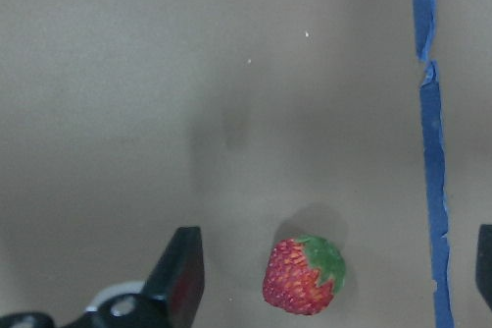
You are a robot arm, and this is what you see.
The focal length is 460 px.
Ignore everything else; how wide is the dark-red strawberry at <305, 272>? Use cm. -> approximately 3.2 cm
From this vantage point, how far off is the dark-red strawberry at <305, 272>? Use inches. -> approximately 7.2 in
